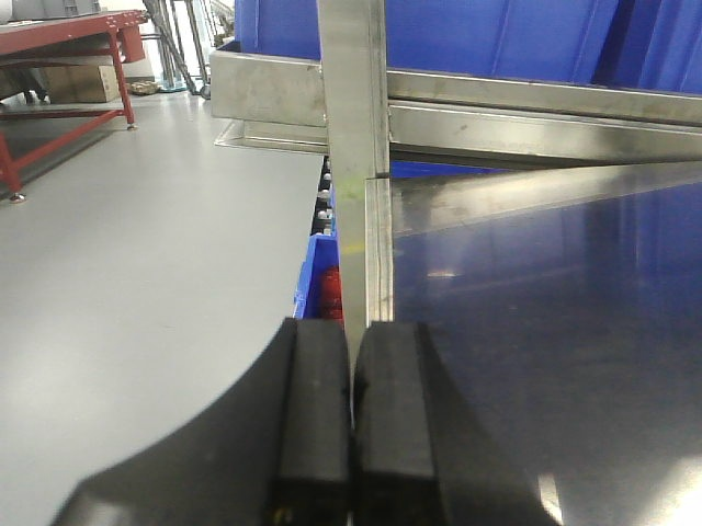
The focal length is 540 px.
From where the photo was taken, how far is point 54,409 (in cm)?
113.8

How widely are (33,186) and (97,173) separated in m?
0.283

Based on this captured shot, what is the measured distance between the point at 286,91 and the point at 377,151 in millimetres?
120

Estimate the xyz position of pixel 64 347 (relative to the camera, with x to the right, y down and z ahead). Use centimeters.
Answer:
(-67.2, 26.5, 133.7)

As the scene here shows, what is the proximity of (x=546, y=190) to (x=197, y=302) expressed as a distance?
3.747 feet

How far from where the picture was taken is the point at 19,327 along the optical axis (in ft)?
4.740

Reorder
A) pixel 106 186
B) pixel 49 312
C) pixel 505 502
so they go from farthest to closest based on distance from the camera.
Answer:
pixel 106 186 > pixel 49 312 > pixel 505 502

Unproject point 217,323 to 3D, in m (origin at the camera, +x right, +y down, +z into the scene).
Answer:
(-0.310, 0.215, 1.387)

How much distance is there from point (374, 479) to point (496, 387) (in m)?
0.245

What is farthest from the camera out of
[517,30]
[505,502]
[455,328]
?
[517,30]

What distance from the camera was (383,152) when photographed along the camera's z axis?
57.6 cm

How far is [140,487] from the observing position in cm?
6.3

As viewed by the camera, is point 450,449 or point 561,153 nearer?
point 450,449

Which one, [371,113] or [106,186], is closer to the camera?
[371,113]

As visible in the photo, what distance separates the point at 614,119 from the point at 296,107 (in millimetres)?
343

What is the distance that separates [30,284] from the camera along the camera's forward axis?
5.480 feet

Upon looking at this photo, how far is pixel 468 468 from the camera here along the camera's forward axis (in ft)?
0.236

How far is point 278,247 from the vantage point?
5.913 ft

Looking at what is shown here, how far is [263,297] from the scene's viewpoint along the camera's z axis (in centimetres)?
149.5

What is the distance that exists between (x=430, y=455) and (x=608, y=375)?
0.271 m

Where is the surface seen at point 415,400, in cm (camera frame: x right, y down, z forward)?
(1.2, 2.6, 8.7)

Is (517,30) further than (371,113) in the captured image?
Yes

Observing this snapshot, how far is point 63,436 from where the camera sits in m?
1.077
